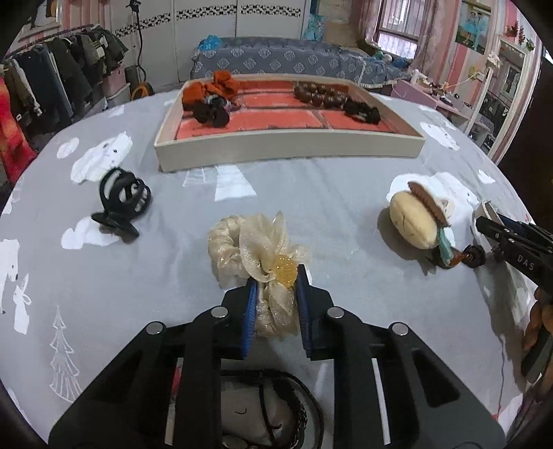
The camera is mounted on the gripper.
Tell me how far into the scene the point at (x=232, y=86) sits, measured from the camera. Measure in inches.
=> 11.5 inches
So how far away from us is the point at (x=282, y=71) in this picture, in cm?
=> 124.6 centimeters
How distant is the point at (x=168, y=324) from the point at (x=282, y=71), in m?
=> 1.597 meters
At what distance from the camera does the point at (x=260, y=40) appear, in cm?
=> 219.4 centimeters
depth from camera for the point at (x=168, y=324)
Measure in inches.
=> 4.3 inches
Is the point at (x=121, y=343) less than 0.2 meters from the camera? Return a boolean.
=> True
